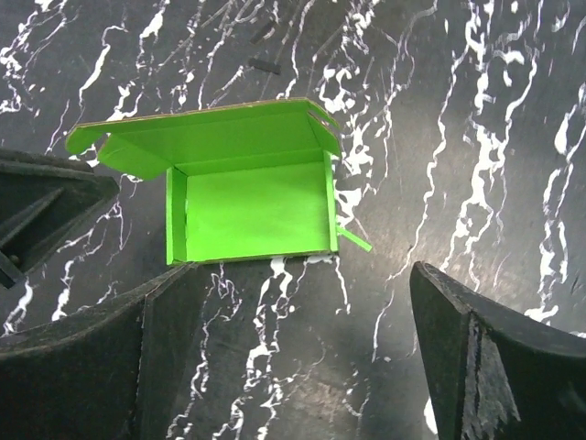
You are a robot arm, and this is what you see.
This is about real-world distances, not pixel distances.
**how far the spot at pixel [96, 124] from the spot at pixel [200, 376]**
19.3 centimeters

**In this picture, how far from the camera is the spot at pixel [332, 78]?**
33.8 centimeters

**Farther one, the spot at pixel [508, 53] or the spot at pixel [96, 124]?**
the spot at pixel [508, 53]

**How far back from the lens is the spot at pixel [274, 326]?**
30.4 centimeters

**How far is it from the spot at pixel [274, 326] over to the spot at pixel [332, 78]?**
21.0 centimeters

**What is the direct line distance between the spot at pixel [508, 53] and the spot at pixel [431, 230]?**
16.4 centimeters

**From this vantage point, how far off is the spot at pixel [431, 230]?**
29.7 centimeters

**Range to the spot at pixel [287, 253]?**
30.3 centimeters

